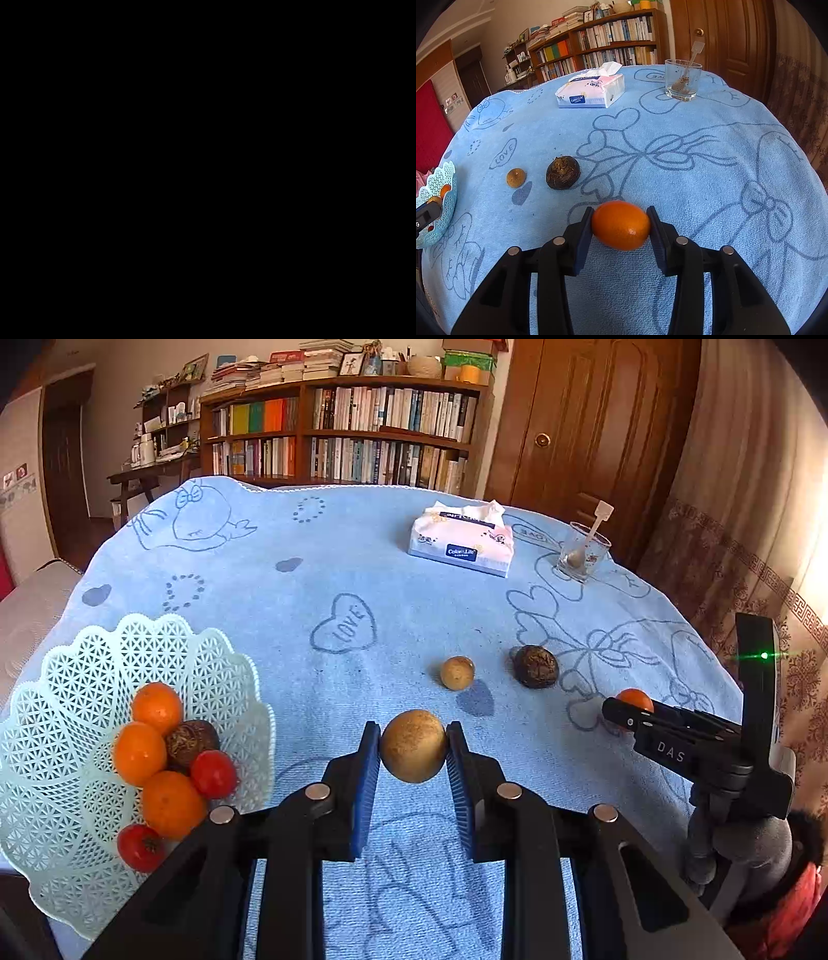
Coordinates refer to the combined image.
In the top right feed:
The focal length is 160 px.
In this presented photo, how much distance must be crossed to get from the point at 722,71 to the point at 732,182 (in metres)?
1.230

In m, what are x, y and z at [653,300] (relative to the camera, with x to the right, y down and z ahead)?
(0.024, 0.095, 0.085)

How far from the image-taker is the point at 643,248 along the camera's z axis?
11.5 centimetres

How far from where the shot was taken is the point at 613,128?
8.94 inches

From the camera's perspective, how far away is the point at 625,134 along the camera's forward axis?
21.5cm

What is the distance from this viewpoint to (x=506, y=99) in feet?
1.353

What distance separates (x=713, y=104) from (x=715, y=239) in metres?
0.249

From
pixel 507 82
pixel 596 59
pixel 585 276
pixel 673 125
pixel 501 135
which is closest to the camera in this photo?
pixel 585 276

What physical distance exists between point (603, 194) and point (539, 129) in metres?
0.205

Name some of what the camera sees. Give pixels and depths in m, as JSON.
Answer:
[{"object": "orange", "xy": [621, 225], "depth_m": 0.096}]

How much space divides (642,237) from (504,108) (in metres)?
0.569

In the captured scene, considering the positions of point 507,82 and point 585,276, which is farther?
point 507,82

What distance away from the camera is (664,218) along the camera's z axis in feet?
0.422

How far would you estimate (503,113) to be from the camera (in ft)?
1.305

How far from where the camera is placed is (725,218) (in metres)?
0.115

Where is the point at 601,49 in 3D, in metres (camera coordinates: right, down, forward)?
(-0.165, -1.045, 1.083)

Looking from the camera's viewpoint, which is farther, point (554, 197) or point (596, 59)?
point (596, 59)

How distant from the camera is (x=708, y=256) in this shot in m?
0.066
